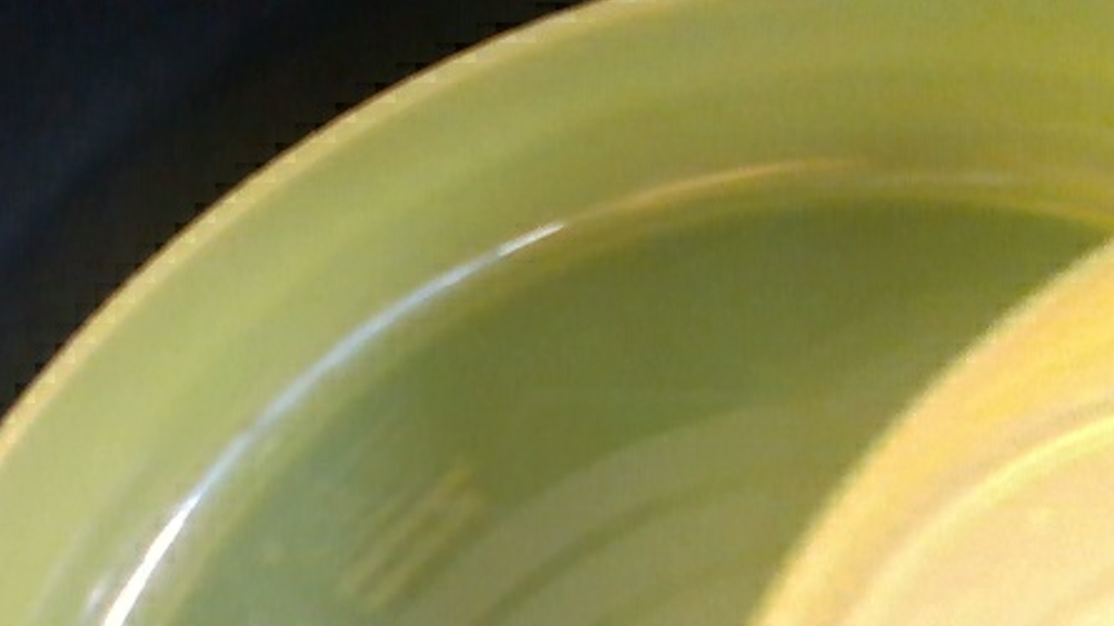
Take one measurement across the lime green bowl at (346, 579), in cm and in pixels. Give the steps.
Actual span ~ 5.9 cm
Opposite edges: (228, 199), (739, 625)
Span in pixels = sqrt((739 - 228)**2 + (625 - 199)**2) = 665 px
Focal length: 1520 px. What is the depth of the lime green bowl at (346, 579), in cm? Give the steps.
Distance from the camera = focal length * actual span / span in pixels = 1520 * 5.9 / 665 = 13.5 cm
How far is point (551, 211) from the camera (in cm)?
13.4
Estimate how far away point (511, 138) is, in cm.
12.8
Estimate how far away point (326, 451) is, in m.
0.137
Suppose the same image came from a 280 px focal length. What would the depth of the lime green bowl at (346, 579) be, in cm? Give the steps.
Distance from the camera = focal length * actual span / span in pixels = 280 * 5.9 / 665 = 2.5 cm
